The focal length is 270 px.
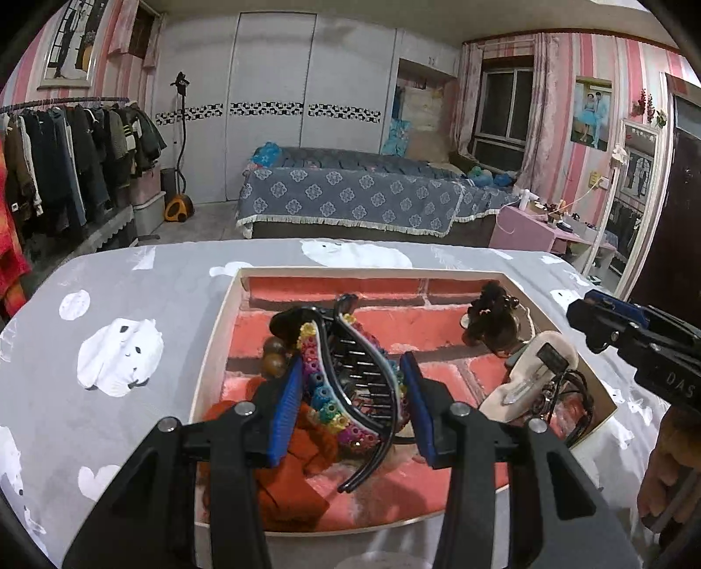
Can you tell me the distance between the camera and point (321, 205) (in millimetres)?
1347

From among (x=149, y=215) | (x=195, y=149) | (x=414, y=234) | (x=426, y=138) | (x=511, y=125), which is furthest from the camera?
(x=426, y=138)

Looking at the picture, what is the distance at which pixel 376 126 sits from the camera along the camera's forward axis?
2.959 m

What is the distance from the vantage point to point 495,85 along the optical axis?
90.67 inches

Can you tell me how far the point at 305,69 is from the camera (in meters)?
2.347

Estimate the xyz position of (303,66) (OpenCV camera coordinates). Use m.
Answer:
(-0.548, -2.575, 2.318)

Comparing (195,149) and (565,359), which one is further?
(195,149)

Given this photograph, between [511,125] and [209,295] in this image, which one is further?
[511,125]

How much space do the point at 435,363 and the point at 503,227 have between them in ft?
5.893

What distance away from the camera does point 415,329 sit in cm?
26.0

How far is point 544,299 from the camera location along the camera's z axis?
13.07 inches

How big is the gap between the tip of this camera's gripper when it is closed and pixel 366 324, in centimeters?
12.9

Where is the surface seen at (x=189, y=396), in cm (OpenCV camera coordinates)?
(-12.1, 8.2, 16.3)

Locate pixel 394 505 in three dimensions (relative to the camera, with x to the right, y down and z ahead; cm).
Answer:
(2.6, 12.8, 11.8)

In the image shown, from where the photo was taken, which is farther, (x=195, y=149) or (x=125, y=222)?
(x=195, y=149)

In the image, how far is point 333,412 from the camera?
97 mm

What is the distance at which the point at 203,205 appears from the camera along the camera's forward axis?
2847 millimetres

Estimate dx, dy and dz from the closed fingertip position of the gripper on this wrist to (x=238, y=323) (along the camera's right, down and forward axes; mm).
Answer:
(-107, -1, 108)

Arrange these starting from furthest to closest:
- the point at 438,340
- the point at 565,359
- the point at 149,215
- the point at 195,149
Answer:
the point at 195,149 > the point at 149,215 > the point at 438,340 > the point at 565,359

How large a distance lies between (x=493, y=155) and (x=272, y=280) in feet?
11.157

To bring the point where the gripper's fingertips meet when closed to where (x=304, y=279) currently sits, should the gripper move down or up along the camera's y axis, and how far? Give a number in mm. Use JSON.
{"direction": "up", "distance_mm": 43}

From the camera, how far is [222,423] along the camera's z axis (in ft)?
0.213

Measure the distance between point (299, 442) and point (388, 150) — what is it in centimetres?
358.9

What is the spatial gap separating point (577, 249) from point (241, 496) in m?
2.391

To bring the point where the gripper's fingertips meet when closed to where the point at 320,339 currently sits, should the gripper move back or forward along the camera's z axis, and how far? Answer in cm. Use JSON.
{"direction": "back", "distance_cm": 2.0}

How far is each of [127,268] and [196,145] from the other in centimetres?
314.5

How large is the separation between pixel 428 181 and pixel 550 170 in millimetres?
1423
